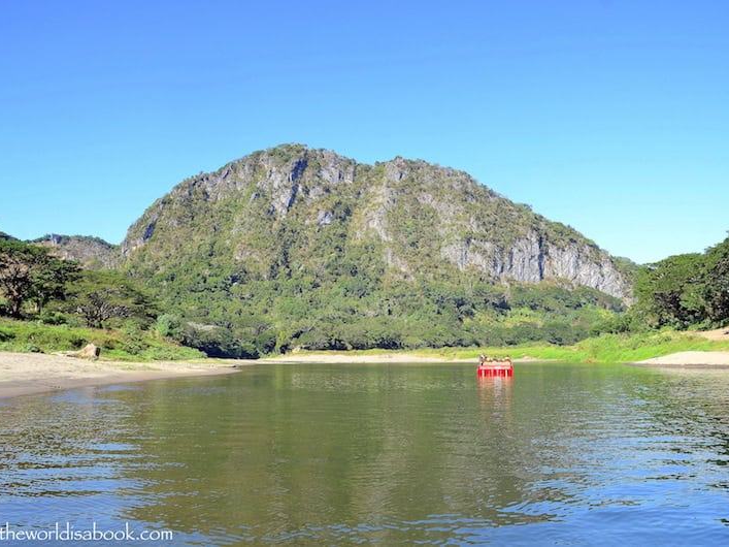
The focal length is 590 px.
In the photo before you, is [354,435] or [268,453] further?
[354,435]

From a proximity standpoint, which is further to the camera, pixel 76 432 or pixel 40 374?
pixel 40 374

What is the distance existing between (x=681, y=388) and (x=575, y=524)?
124ft

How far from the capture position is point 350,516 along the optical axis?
13138mm

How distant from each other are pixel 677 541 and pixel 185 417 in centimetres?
2401

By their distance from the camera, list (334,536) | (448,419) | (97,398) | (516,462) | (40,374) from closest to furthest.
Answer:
(334,536)
(516,462)
(448,419)
(97,398)
(40,374)

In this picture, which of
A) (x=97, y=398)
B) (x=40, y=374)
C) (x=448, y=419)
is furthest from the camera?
(x=40, y=374)

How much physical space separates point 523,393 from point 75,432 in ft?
108

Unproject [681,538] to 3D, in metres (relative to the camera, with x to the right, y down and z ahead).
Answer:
(6.59, 5.51, 12.12)

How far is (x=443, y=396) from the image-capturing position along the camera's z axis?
4468 cm

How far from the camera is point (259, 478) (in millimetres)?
16707

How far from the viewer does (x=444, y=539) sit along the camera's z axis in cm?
1164

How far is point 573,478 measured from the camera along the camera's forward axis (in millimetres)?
17022

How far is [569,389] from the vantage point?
4899 cm

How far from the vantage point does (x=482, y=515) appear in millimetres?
13306

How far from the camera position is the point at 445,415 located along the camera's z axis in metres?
32.1

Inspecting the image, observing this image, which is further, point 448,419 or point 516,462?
point 448,419

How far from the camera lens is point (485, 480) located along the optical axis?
54.1 ft

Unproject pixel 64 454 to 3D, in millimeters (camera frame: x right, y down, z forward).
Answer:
(-9988, 6035, 19748)

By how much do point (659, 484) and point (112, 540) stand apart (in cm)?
1405

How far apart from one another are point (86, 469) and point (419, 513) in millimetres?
10615

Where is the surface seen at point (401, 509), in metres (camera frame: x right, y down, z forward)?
(0.87, 5.51, 13.72)

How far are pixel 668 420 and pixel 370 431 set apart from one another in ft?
48.9
